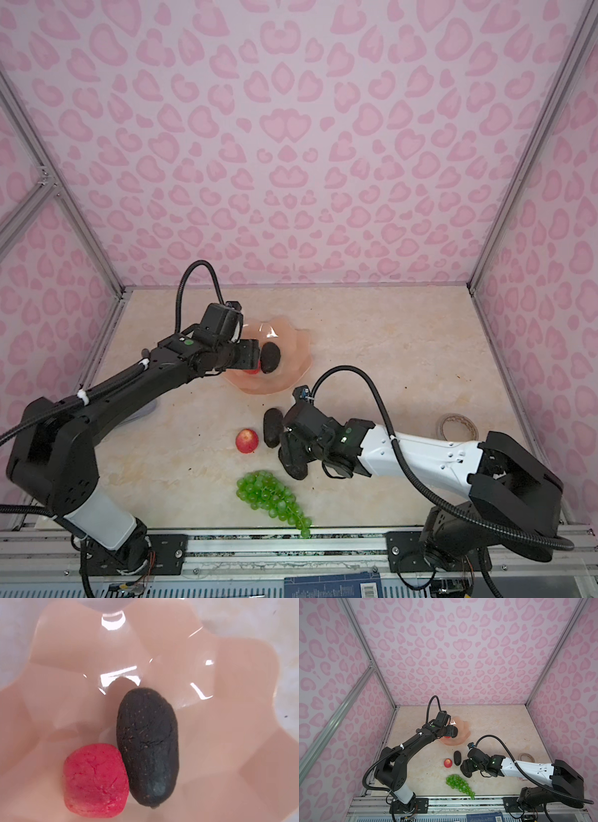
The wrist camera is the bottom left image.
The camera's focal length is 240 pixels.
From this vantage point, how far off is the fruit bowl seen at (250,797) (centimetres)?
20.3

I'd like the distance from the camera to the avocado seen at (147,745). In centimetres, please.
18.3

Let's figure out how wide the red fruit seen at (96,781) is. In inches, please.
1.8

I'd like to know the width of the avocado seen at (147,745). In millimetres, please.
48

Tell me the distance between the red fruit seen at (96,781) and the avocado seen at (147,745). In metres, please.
0.046

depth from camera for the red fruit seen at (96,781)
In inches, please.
6.6

